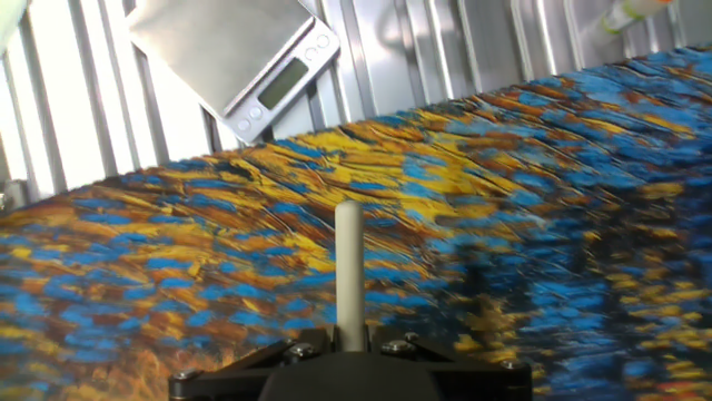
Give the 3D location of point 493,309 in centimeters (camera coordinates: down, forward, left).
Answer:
(8.4, 37.4, -10.0)

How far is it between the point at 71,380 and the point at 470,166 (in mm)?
332

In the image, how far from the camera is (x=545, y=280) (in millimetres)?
374

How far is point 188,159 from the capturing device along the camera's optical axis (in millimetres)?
367

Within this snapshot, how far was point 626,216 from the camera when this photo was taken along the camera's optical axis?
37.4cm

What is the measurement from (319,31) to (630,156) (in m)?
0.245

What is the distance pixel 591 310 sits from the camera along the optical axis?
0.375m

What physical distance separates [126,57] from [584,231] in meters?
0.359

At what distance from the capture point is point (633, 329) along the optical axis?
37.5cm

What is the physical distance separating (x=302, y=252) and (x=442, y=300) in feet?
0.361

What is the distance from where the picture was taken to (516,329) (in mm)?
374

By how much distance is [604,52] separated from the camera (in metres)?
0.374

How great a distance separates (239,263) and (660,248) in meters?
0.311

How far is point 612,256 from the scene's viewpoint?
0.374 meters

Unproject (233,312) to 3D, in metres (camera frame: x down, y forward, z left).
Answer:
(0.086, 0.370, 0.093)

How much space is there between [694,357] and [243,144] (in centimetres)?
37.2

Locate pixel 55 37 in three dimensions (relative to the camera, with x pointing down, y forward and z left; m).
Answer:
(-0.114, 0.365, 0.220)

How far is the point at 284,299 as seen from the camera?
1.217 ft
